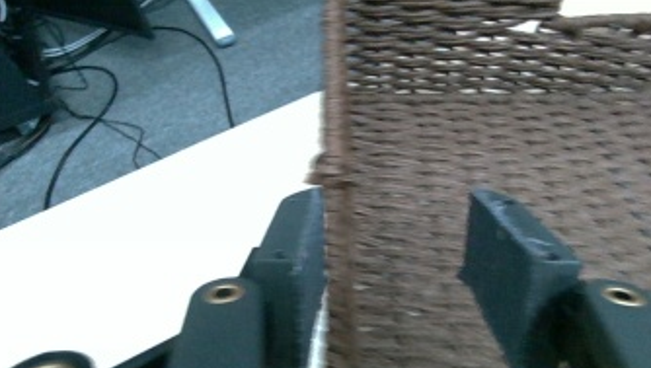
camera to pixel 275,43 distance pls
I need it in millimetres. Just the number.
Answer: 1638
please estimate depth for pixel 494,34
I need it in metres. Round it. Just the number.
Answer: 0.29
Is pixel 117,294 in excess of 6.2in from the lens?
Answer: yes
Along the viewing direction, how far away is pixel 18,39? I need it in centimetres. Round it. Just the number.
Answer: 152
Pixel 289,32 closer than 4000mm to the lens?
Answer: yes
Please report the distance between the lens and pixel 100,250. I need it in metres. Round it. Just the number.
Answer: 0.28
